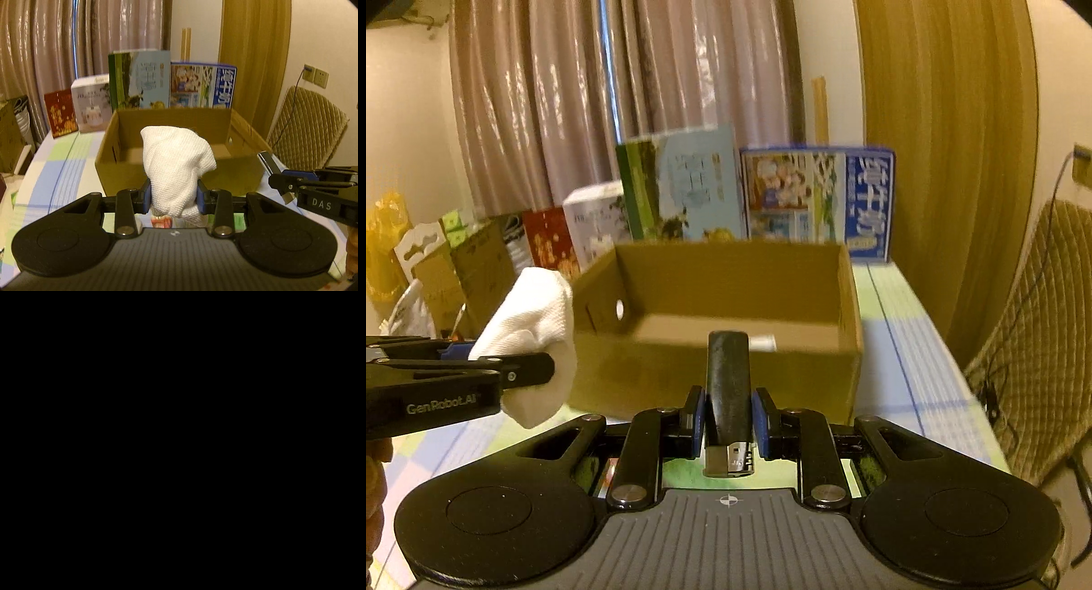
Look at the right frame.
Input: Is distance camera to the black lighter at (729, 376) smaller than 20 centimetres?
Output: Yes.
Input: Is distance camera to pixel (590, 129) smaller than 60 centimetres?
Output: No.
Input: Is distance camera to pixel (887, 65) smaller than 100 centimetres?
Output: Yes.
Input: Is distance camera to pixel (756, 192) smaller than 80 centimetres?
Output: Yes.
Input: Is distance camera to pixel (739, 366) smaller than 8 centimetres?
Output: No.
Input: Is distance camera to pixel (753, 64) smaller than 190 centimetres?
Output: Yes.
